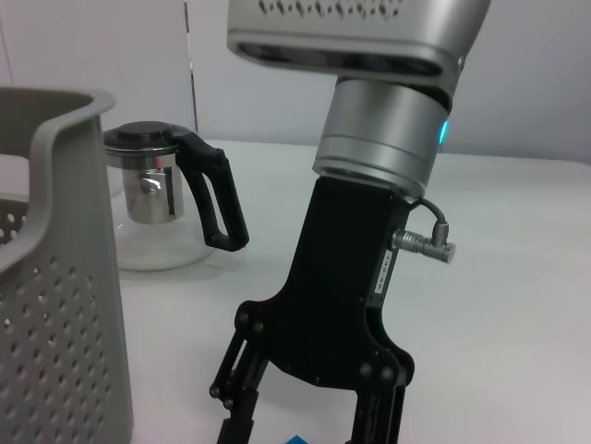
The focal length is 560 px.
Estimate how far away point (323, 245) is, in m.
0.24
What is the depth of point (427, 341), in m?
0.41
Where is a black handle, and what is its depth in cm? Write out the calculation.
Pixel: (198, 159)
Edge pixels: (192, 132), (234, 250)
Size in pixels = √((234 - 192)² + (250 - 132)²) = 125 px
Real size ≈ 10.7 cm
Depth = focal length · real size / size in pixels = 560 · 10.7 / 125 = 47.9 cm
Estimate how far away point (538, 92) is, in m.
0.77
